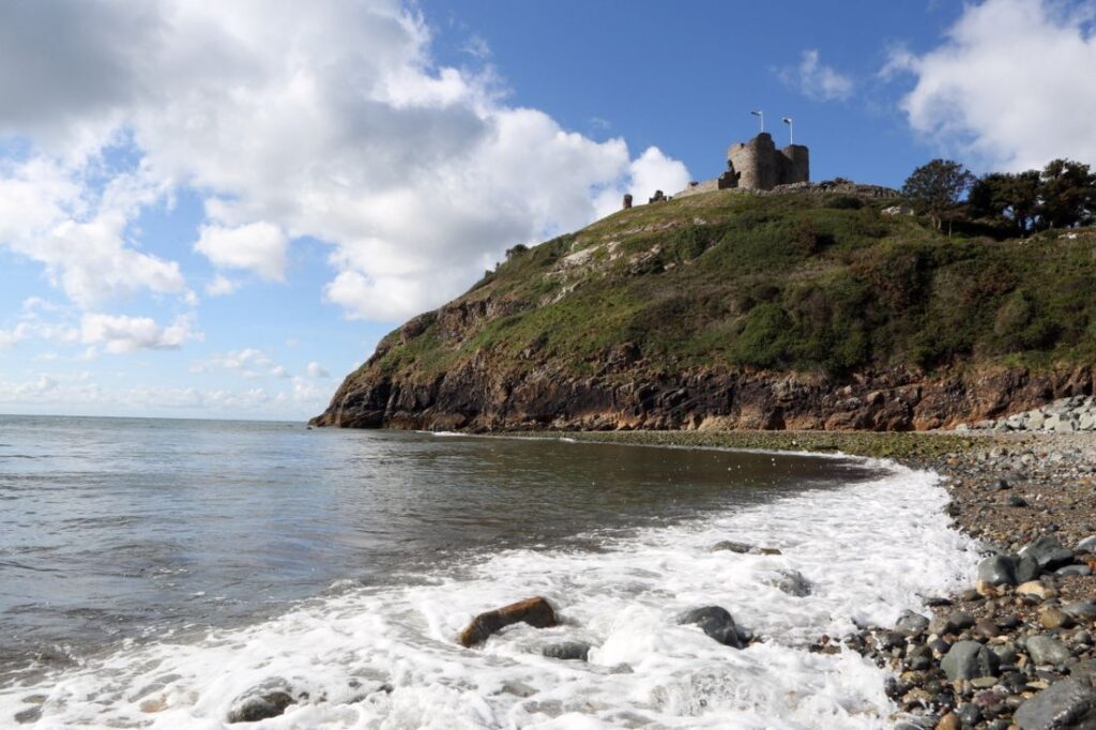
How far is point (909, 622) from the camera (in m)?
6.918
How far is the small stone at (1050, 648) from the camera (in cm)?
576.2
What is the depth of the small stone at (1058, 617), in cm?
651.2
